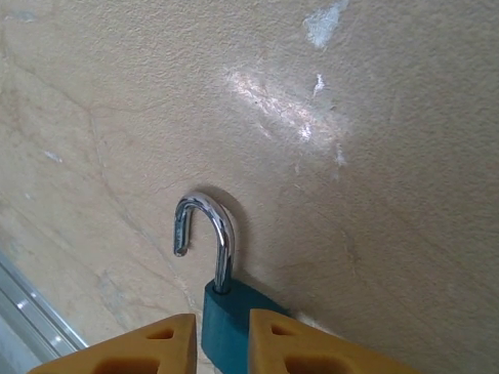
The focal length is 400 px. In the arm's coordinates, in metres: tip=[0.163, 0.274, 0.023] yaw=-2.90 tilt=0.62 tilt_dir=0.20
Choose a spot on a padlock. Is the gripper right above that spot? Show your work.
Padlock: at (239, 319)
Going straight down, the gripper lands at: (241, 312)
Offset right in the picture ≈ 0.001 m
Offset up in the picture ≈ -0.001 m
Picture right, in the arm's axes = (cos(yaw), sin(yaw)) = (cos(-2.90), sin(-2.90)) = (-0.971, -0.239)
Picture up, in the arm's axes = (-sin(yaw), cos(yaw)) = (0.239, -0.971)
Move = offset right × picture right + offset up × picture up = 0.001 × (-0.971, -0.239) + (-0.001) × (0.239, -0.971) = (-0.001, 0.001) m
Target = tip + move = (0.163, 0.274) + (-0.001, 0.001) = (0.162, 0.275) m
Length of the move = √((-0.001)² + 0.001²) = 0.001 m
Lined up (within 0.02 m)? 0.001 < 0.02, so yes
